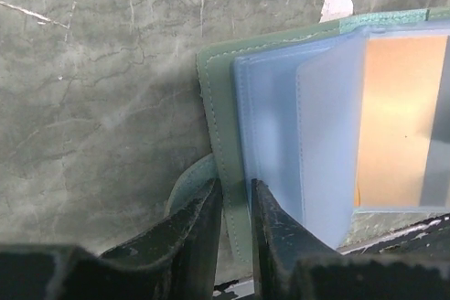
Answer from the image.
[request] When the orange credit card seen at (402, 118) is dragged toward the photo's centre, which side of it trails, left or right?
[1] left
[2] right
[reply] [2] right
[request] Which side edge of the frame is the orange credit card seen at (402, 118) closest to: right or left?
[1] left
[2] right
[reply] [2] right
